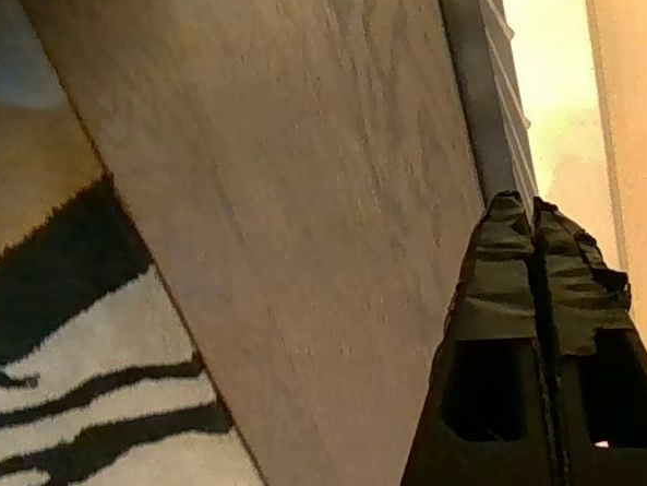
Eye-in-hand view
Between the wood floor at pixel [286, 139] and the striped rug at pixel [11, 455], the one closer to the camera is the wood floor.
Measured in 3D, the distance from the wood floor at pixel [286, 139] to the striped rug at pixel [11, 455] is 18.2 in.
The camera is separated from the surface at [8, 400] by 30.3 in.
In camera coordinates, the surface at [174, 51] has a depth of 23.7 in.
